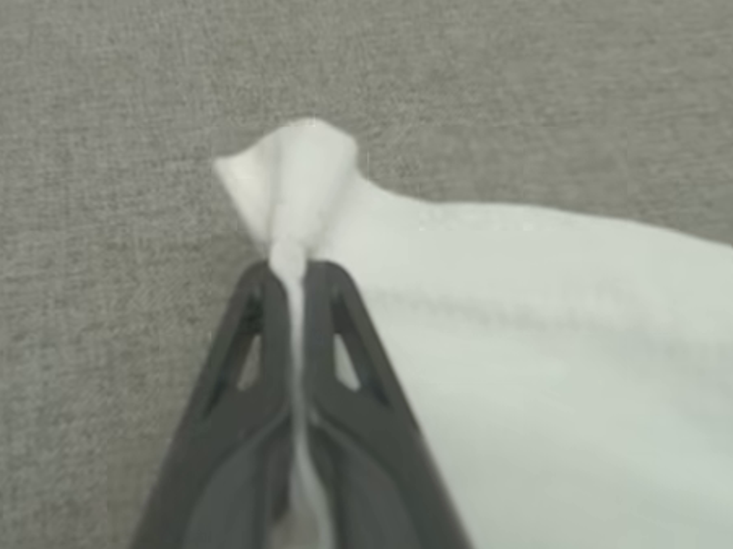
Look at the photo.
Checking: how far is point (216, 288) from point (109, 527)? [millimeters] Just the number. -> 38
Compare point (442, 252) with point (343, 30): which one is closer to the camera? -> point (442, 252)
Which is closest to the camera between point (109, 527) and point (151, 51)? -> point (109, 527)
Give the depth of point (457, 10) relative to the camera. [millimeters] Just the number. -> 176
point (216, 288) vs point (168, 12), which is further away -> point (168, 12)
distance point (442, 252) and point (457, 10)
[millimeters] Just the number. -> 71
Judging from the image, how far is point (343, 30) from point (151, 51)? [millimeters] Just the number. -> 40
